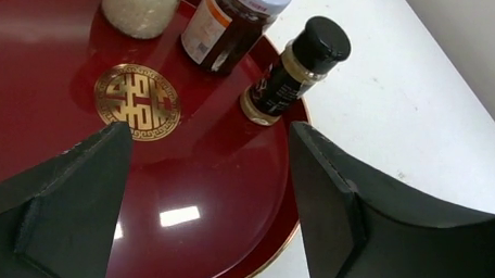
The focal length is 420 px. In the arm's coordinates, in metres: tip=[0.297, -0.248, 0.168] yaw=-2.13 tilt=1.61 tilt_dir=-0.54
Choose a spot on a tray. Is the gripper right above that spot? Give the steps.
Tray: at (15, 67)
Spot straight below the gripper: (91, 263)
Offset right in the picture ≈ -0.080 m
Offset up in the picture ≈ 0.120 m
Picture right, in the arm's axes = (cos(yaw), sin(yaw)) = (cos(-2.13), sin(-2.13)) = (-0.531, -0.848)
Picture up, in the arm's axes = (-sin(yaw), cos(yaw)) = (0.848, -0.531)
Move = offset right × picture right + offset up × picture up = -0.080 × (-0.531, -0.848) + 0.120 × (0.848, -0.531) = (0.144, 0.004) m
Goal = tip + move = (0.297, -0.248) + (0.144, 0.004) = (0.441, -0.244) m
Length of the move = √(0.144² + 0.004²) = 0.144 m
Lined up (within 0.02 m)? 0.144 ≥ 0.02, so no
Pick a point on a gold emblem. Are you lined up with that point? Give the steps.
Gold emblem: at (134, 95)
Spot straight below the gripper: (91, 263)
Offset right in the picture ≈ 0.006 m
Offset up in the picture ≈ 0.129 m
Picture right, in the arm's axes = (cos(yaw), sin(yaw)) = (cos(-2.13), sin(-2.13)) = (-0.531, -0.848)
Picture up, in the arm's axes = (-sin(yaw), cos(yaw)) = (0.848, -0.531)
Move = offset right × picture right + offset up × picture up = 0.006 × (-0.531, -0.848) + 0.129 × (0.848, -0.531) = (0.106, -0.074) m
Goal = tip + move = (0.297, -0.248) + (0.106, -0.074) = (0.403, -0.322) m
Length of the move = √(0.106² + (-0.074)²) = 0.129 m
Lined up (within 0.02 m)? 0.129 ≥ 0.02, so no
